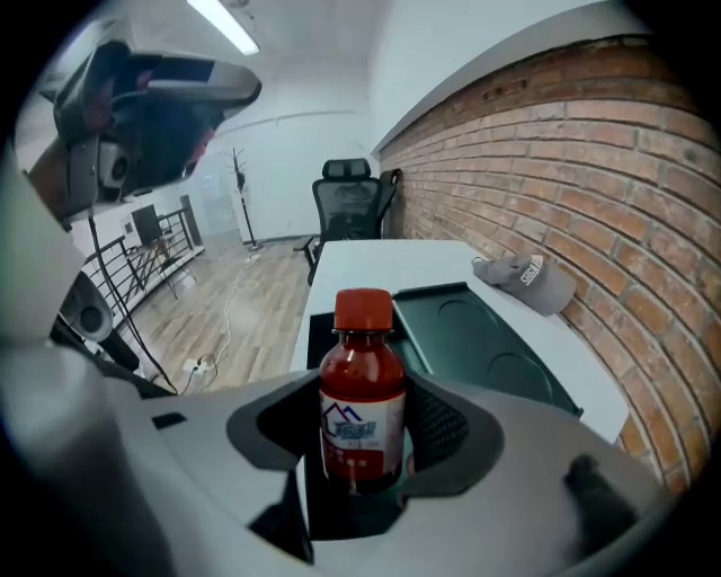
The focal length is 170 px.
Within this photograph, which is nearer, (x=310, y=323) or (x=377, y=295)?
(x=377, y=295)

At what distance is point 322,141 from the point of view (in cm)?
213.5

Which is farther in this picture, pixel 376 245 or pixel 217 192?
pixel 217 192

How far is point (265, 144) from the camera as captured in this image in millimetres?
2004

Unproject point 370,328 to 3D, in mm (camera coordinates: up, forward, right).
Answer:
(-23, 95, 3)

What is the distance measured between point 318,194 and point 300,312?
3.249ft

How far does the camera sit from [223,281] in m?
1.883

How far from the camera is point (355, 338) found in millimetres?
97

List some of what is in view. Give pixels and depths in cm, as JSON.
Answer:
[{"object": "open box", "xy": [486, 338], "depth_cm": 17.4}]

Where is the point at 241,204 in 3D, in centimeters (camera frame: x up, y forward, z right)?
(151.7, 249.5, -221.6)

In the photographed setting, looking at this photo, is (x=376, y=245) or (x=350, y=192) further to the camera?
(x=350, y=192)

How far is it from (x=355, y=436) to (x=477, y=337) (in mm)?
173

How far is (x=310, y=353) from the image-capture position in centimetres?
19.5

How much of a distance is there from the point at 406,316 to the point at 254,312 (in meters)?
1.636

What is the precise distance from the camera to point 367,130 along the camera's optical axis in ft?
6.883

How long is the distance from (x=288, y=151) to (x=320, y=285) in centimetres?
298.8

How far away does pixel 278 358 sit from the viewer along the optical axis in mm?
1056

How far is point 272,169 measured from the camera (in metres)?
2.249
